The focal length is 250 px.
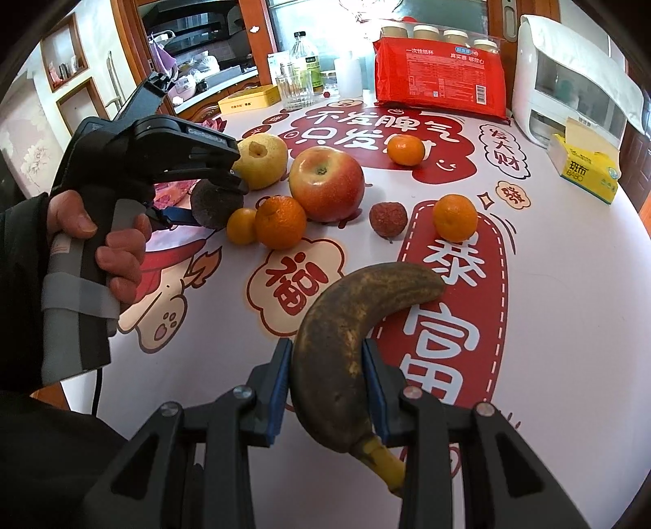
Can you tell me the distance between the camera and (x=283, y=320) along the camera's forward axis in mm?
175

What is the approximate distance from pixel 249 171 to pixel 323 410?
0.24m

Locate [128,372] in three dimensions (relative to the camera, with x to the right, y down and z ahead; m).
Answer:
(-0.181, 0.084, 0.162)

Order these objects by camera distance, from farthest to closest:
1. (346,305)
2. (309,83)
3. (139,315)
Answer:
(309,83), (139,315), (346,305)

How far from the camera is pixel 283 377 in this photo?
94mm

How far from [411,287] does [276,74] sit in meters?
0.76

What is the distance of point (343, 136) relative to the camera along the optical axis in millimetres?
334

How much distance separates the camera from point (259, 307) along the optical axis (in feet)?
0.60

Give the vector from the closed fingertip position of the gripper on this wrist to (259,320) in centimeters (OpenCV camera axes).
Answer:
(-5.1, -0.7, 4.9)

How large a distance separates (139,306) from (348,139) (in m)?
0.35

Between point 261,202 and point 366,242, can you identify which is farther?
point 261,202

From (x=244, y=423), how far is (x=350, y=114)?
0.50 m

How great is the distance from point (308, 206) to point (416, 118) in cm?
34.2

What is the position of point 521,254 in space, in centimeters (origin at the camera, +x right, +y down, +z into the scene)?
(17.8, -2.4, 17.7)

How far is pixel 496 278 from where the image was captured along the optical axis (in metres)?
0.17

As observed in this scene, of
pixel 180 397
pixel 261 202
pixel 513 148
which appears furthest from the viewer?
pixel 513 148

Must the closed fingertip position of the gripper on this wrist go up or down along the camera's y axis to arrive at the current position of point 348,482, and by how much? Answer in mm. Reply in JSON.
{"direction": "down", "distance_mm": 81}

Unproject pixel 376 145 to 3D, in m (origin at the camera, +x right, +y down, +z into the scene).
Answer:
(0.070, -0.189, 0.307)

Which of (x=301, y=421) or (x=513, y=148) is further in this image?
(x=513, y=148)

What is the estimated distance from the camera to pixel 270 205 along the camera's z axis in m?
0.19

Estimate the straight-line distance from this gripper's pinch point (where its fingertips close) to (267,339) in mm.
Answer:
59

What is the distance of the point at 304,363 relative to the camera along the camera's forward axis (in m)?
0.10

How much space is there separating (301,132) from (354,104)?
0.586 feet

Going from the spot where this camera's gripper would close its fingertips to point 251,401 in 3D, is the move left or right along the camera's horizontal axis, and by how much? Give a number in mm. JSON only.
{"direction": "left", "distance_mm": 27}

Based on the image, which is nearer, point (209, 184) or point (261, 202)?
point (209, 184)

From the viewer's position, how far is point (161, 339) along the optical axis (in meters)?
0.18

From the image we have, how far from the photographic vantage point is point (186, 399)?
0.15 metres
